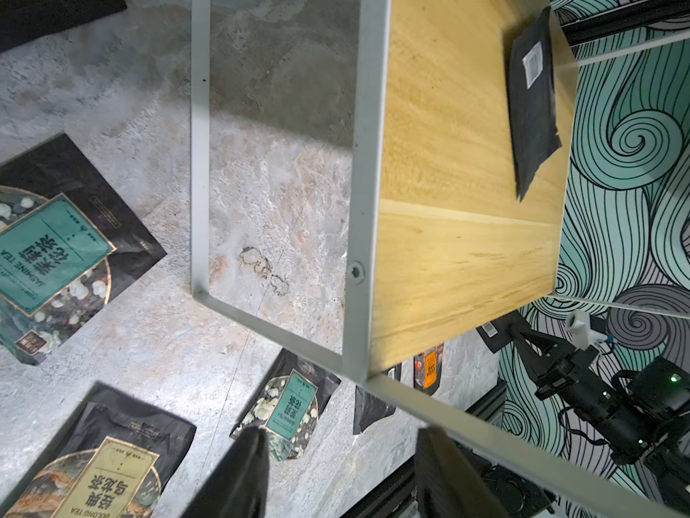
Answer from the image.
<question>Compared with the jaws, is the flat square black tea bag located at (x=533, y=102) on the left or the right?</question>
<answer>Confirmed: right.</answer>
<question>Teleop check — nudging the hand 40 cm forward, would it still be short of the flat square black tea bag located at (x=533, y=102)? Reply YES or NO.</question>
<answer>NO</answer>
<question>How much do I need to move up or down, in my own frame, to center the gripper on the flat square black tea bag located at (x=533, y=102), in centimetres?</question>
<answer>You need 7.7 cm up.</answer>
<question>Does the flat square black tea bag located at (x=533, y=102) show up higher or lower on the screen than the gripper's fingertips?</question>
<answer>The flat square black tea bag located at (x=533, y=102) is higher in the image.</answer>
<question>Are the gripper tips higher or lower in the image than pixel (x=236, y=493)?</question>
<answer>The gripper tips are higher in the image.</answer>
